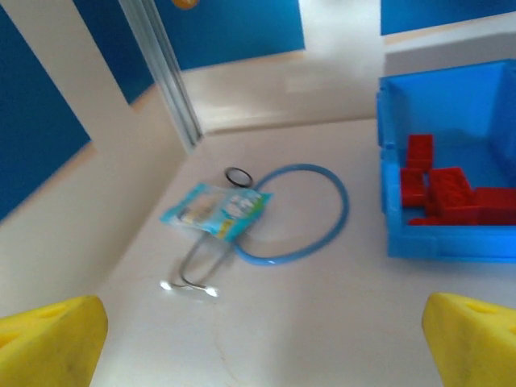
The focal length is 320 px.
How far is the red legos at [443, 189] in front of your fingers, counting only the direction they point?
233 millimetres along the approach axis.
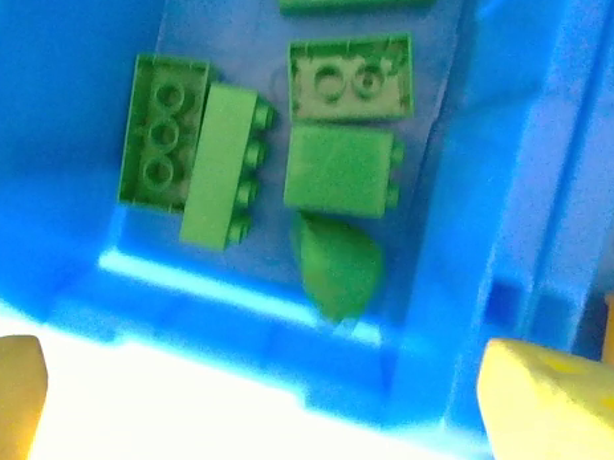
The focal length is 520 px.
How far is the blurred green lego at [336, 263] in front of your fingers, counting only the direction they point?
89 millimetres along the approach axis.
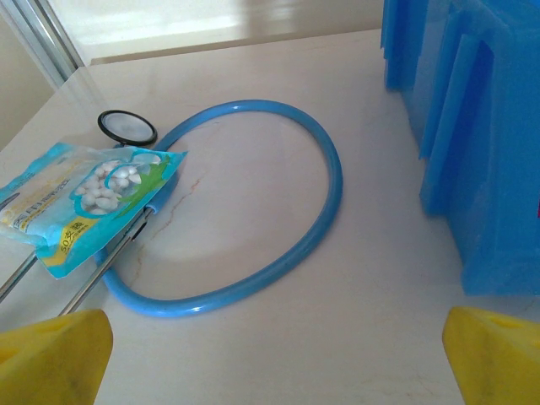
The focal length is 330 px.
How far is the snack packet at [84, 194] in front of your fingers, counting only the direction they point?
105 millimetres along the approach axis.
